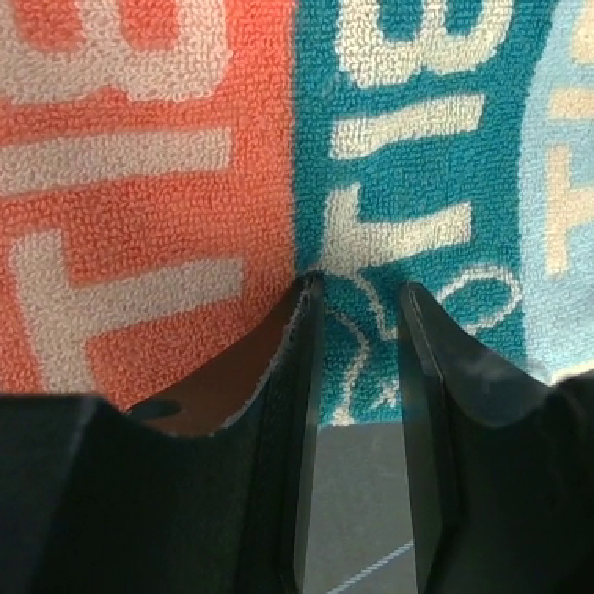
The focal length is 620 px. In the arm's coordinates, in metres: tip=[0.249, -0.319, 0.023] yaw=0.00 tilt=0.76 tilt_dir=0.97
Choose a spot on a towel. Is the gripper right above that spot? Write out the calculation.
Towel: pixel (176, 82)
Where the gripper would land: (358, 295)
Offset right in the picture ≈ -0.041 m
Offset up in the picture ≈ 0.052 m
Picture right, in the arm's axes = (cos(yaw), sin(yaw)) = (cos(0.00), sin(0.00)) = (1.000, 0.000)
Picture up, in the arm's axes = (-sin(yaw), cos(yaw)) = (0.000, 1.000)
Move = offset right × picture right + offset up × picture up = -0.041 × (1.000, 0.000) + 0.052 × (0.000, 1.000) = (-0.041, 0.052) m
Goal = tip + move = (0.249, -0.319) + (-0.041, 0.052) = (0.208, -0.267) m
Length of the move = √((-0.041)² + 0.052²) = 0.066 m
Lined up (within 0.02 m)? 0.066 ≥ 0.02, so no
